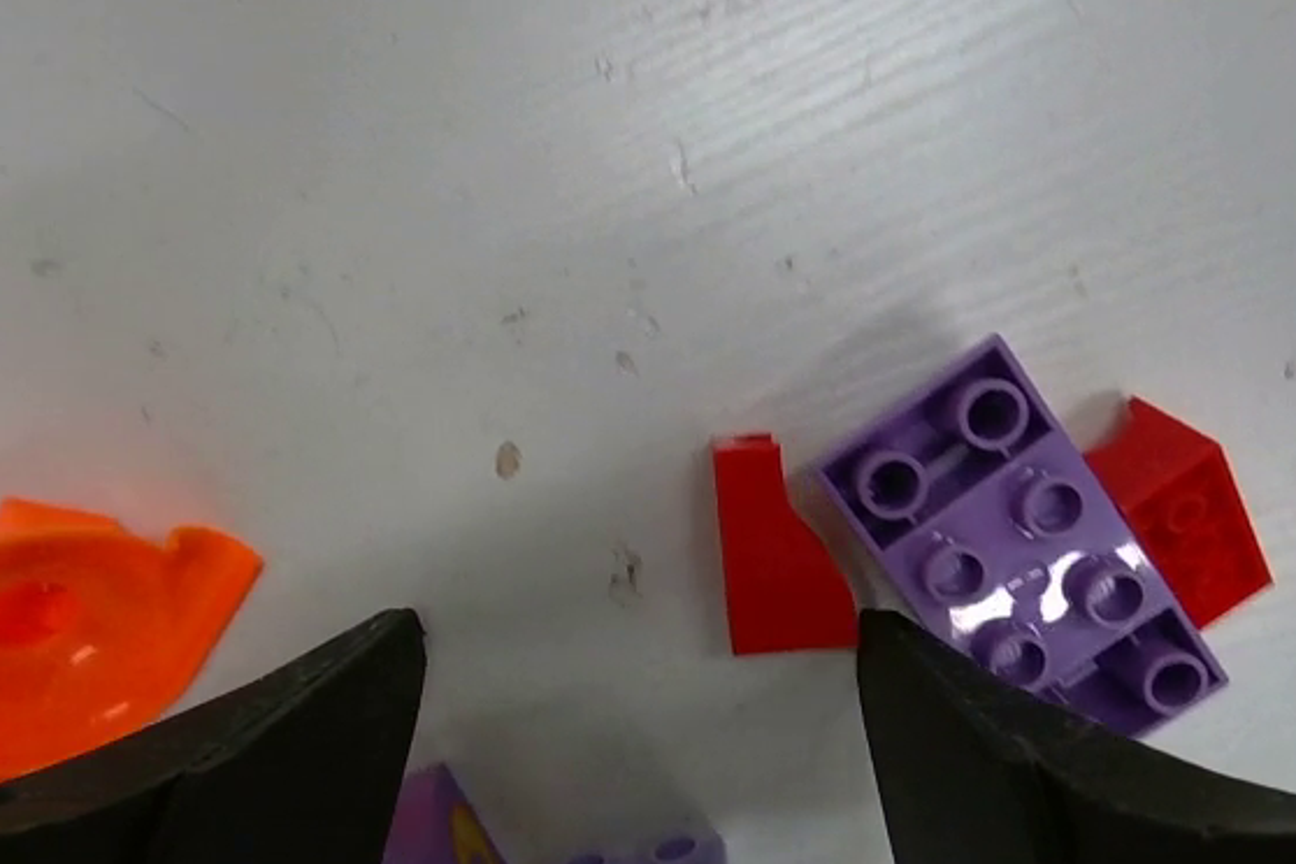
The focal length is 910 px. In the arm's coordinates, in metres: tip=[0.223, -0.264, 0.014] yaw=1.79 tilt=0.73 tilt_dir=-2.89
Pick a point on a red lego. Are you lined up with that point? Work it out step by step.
Red lego: pixel (1164, 472)
Where the gripper would land, going straight down: (633, 626)
Error right in the picture: about 0.078 m
Error up in the picture: about 0.027 m
Picture right, in the arm's axes = (cos(yaw), sin(yaw)) = (cos(1.79), sin(1.79)) = (-0.217, 0.976)
Picture up, in the arm's axes = (-sin(yaw), cos(yaw)) = (-0.976, -0.217)
Move = error right * picture right + error up * picture up = 0.078 * (-0.217, 0.976) + 0.027 * (-0.976, -0.217) = (-0.043, 0.070) m
Target = tip + move = (0.223, -0.264) + (-0.043, 0.070) = (0.180, -0.194) m
Length of the move = sqrt((-0.043)^2 + 0.070^2) = 0.082 m
Lined up (within 0.02 m)? 0.082 >= 0.02, so no
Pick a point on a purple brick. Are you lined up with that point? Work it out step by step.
Purple brick: pixel (965, 488)
Where the gripper would land, going straight down: (633, 626)
Error right in the picture: about 0.048 m
Error up in the picture: about 0.025 m
Picture right, in the arm's axes = (cos(yaw), sin(yaw)) = (cos(1.79), sin(1.79)) = (-0.217, 0.976)
Picture up, in the arm's axes = (-sin(yaw), cos(yaw)) = (-0.976, -0.217)
Move = error right * picture right + error up * picture up = 0.048 * (-0.217, 0.976) + 0.025 * (-0.976, -0.217) = (-0.035, 0.041) m
Target = tip + move = (0.223, -0.264) + (-0.035, 0.041) = (0.188, -0.223) m
Length of the move = sqrt((-0.035)^2 + 0.041^2) = 0.054 m
Lined up (within 0.02 m)? 0.054 >= 0.02, so no
